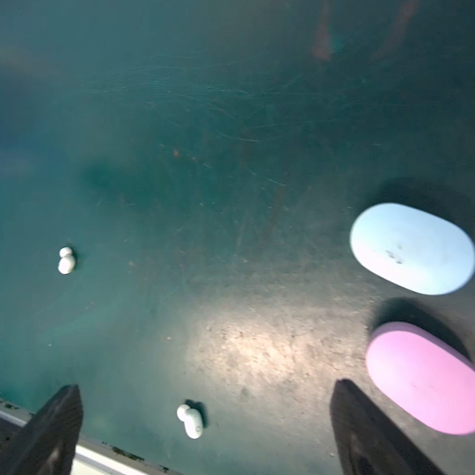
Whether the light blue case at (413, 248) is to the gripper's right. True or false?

true

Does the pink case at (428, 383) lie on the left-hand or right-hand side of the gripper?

right

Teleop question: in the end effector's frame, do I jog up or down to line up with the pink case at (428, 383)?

down

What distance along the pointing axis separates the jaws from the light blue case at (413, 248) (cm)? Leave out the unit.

8

